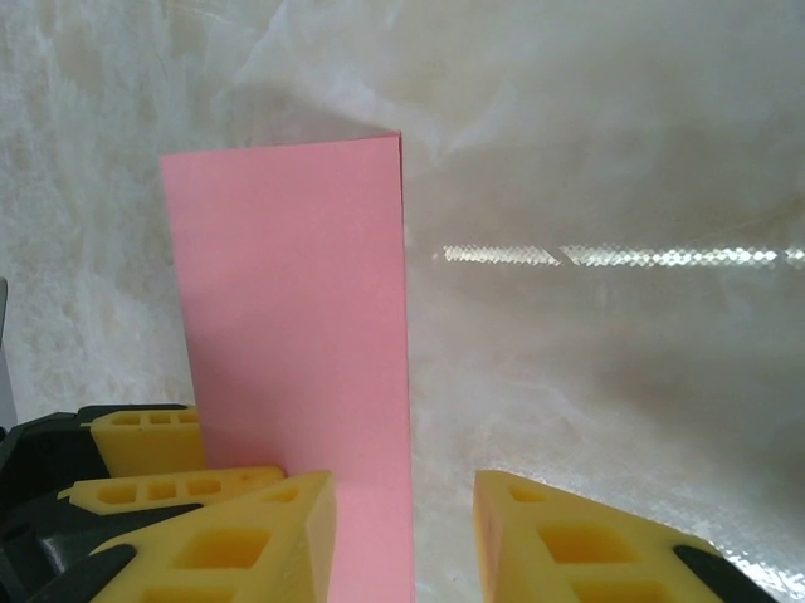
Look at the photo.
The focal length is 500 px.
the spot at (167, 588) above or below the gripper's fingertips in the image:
below
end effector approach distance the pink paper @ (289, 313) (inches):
3
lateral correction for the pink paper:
left
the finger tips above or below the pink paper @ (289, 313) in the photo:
below
